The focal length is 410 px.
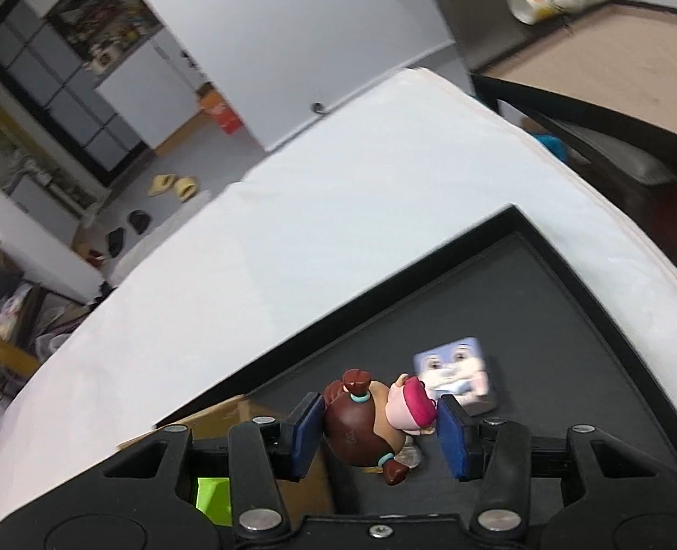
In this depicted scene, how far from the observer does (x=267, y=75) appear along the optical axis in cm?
133.6

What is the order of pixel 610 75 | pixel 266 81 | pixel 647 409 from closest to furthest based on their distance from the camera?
pixel 647 409, pixel 610 75, pixel 266 81

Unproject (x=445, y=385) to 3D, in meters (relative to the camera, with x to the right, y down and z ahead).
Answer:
(0.066, 0.068, 0.238)

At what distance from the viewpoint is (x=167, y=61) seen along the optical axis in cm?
210.3

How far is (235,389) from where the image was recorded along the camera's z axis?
1.165 feet

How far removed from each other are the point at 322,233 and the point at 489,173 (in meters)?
0.19

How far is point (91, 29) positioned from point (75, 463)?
288.1cm

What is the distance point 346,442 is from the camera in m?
0.12

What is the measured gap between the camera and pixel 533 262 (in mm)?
292

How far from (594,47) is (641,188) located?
312 millimetres

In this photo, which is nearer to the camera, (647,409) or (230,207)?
(647,409)

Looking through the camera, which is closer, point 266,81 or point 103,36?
point 266,81

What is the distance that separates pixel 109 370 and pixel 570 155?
2.291 ft

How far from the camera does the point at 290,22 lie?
121.7 cm

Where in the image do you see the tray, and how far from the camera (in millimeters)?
(559,316), 259 millimeters

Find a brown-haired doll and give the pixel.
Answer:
(358,427)

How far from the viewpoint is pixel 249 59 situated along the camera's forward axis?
127.4 centimetres

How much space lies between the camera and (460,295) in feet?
1.02

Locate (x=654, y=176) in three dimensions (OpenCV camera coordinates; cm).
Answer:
(29.7, -10.3, 29.6)
